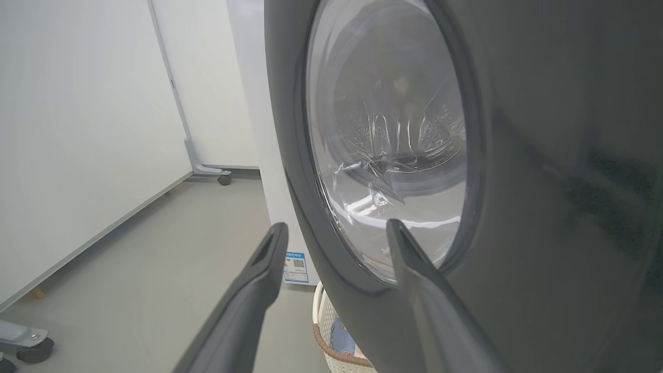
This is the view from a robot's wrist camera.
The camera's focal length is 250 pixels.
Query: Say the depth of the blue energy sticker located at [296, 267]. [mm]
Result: approximately 652 millimetres
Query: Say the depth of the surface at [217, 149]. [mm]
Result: approximately 1241 millimetres
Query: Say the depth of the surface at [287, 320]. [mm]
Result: approximately 623 millimetres
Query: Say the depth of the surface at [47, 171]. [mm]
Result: approximately 686 millimetres
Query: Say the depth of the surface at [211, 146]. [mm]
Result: approximately 1236 millimetres
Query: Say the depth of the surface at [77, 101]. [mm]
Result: approximately 746 millimetres
